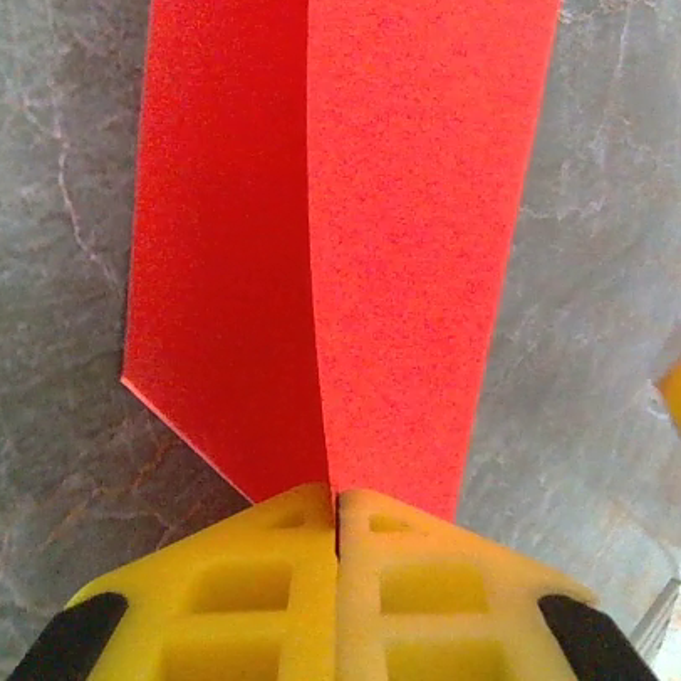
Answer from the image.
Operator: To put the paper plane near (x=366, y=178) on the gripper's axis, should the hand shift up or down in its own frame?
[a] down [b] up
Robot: [b]
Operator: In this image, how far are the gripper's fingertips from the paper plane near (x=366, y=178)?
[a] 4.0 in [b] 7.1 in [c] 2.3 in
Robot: [c]
